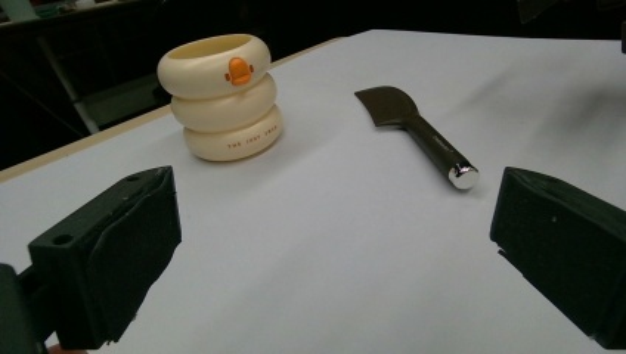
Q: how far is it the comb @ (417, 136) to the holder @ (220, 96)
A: about 0.176 m
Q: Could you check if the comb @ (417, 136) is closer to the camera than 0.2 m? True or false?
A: false
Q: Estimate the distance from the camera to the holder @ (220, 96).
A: about 0.275 m
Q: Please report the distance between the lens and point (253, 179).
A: about 0.286 m
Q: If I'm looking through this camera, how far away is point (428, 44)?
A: about 0.555 m
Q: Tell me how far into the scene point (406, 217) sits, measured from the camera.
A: about 0.225 m
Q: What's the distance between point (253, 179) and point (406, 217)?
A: about 0.137 m
